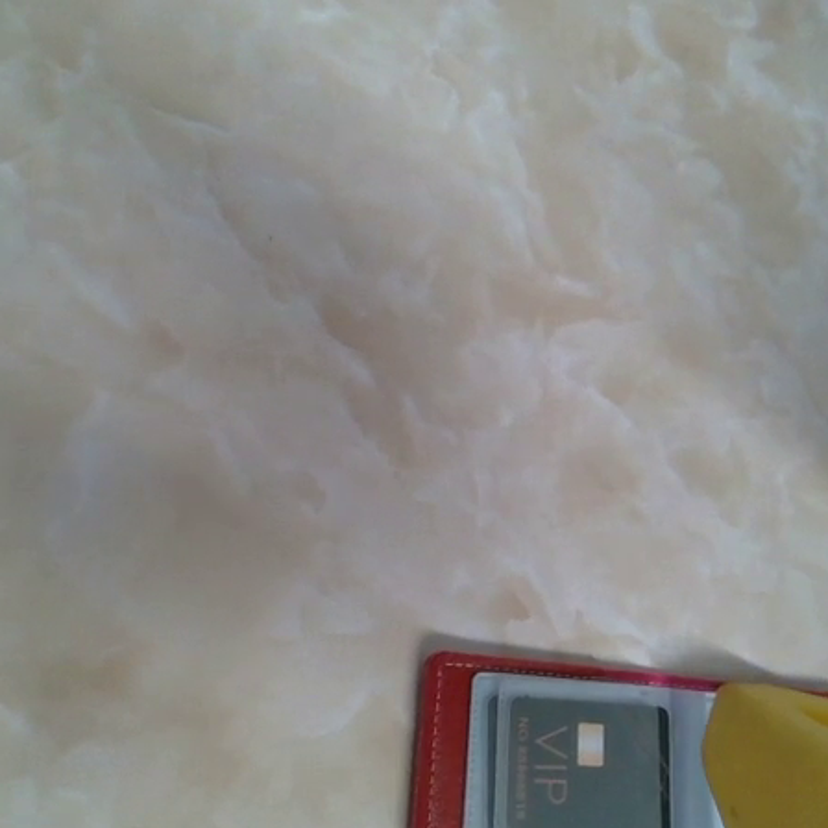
Measure the sideways offset of the open red card holder at [446, 767] from the jaws. In inches, please. Digits only. Positive means right.
+1.1
How far apart are the fingertips and the dark credit card at [577, 791] in inches? Digits only.
5.3
Distance the end effector must still advance to draw level with the open red card holder at [446, 767] in inches? Digits only.
2.5
